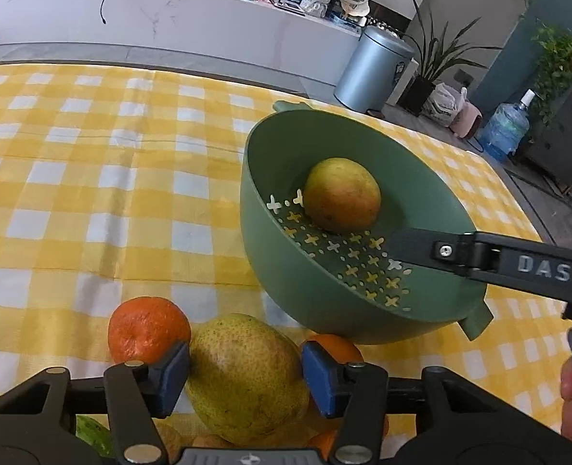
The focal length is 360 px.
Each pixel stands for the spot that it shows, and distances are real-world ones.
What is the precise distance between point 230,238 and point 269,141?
7.9 centimetres

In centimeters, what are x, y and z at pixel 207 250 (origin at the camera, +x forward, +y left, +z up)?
(25.7, 5.7, -1.3)

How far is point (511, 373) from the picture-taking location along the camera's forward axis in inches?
11.79

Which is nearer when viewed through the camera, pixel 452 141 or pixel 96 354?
pixel 96 354

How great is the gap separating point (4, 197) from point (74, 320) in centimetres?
12.7

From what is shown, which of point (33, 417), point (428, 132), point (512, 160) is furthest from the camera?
point (512, 160)

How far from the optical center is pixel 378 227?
0.339m

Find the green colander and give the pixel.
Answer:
(272,174)

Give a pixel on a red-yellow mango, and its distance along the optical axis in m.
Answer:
[342,193], 0.281 m

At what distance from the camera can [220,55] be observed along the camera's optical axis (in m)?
1.491

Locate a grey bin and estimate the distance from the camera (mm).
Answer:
[373,68], 1470 mm

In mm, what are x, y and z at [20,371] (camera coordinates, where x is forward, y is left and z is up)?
(148, 147, -75)

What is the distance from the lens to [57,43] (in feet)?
3.869

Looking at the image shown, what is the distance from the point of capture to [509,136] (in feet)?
6.904

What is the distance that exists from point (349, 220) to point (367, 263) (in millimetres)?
51

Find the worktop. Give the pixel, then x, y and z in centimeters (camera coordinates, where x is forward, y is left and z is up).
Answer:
[7,193], at (21.7, 21.4, 3.6)

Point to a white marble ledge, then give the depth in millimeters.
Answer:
(152, 15), 1256 millimeters

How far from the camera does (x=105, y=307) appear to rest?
19.7 cm

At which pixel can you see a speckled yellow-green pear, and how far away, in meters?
(246, 379), 0.138 meters

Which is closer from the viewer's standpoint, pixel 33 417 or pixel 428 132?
pixel 33 417

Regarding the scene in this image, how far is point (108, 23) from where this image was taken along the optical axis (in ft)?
3.967

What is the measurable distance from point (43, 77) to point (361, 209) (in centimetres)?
38.6

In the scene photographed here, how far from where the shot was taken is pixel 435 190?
30.5 cm
